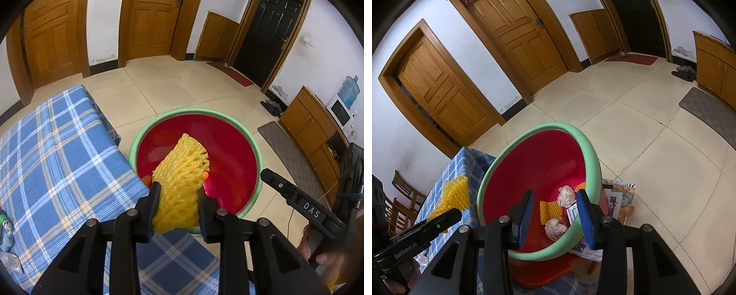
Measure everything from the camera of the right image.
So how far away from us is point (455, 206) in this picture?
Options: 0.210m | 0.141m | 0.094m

0.141m

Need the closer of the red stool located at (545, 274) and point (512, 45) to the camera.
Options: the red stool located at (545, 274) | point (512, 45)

the red stool located at (545, 274)

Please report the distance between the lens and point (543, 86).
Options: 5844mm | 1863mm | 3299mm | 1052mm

1863mm

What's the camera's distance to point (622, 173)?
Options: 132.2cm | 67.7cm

67.7cm

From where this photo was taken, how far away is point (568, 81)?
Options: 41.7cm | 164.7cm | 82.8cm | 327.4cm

164.7cm

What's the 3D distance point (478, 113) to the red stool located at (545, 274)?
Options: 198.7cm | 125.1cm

198.7cm

